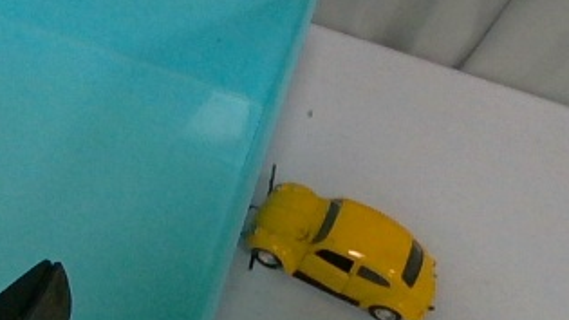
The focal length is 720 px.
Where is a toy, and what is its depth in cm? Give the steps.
Position in the image: (338, 244)
Edge pixels: (260, 209), (434, 293)
Size in the image = √((434 − 260)² + (293 − 209)²) = 193 px
Real size ≈ 10.5 cm
Depth = focal length × real size ÷ size in the image = 720 × 10.5 ÷ 193 = 39.2 cm
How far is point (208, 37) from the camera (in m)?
0.437
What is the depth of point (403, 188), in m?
0.461
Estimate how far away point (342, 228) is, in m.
0.382
